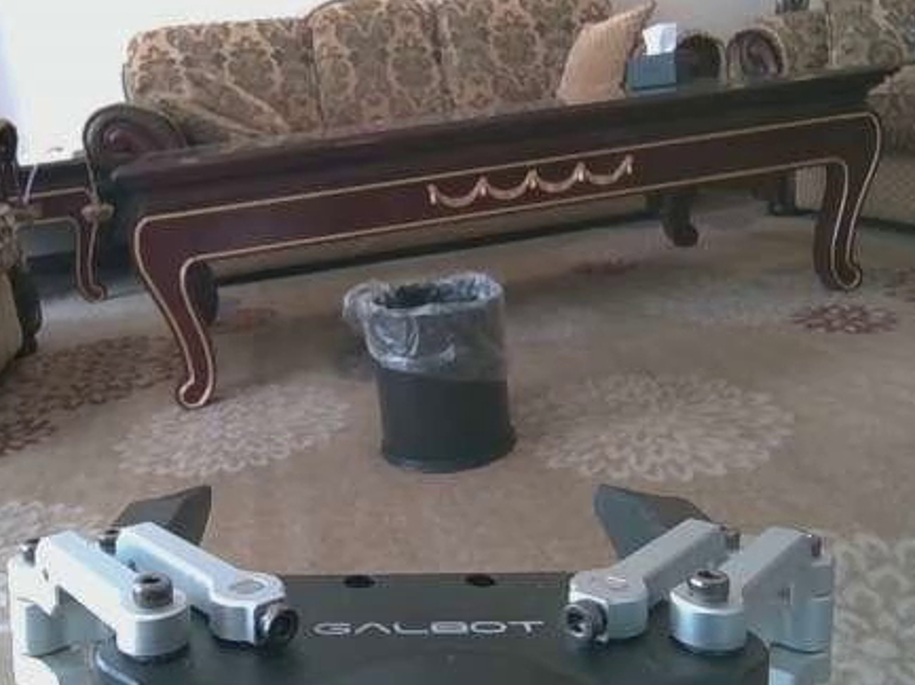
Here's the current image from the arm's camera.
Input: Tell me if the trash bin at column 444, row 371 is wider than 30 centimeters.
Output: no
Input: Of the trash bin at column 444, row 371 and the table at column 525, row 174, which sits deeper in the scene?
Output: the table
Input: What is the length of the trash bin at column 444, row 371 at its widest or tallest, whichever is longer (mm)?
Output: 327 millimeters
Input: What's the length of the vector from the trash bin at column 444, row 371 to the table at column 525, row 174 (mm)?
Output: 663 millimeters
